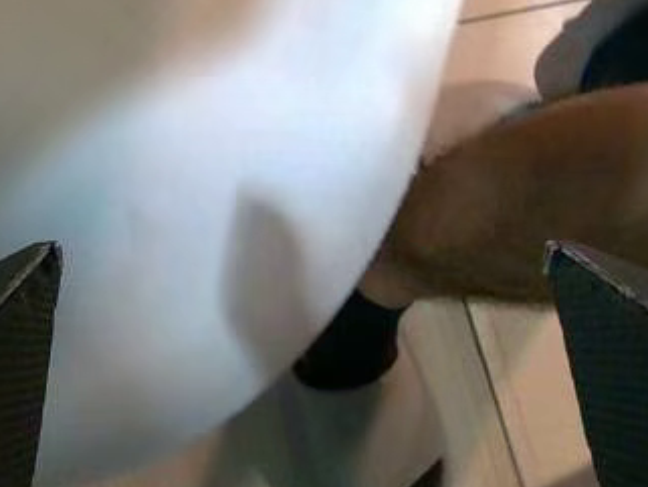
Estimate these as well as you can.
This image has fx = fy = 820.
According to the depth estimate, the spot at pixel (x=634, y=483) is 96 millimeters from the camera.
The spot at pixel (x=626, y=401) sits 97 millimeters from the camera.
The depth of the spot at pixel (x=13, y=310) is 90 millimeters.
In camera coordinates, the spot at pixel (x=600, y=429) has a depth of 103 millimeters.
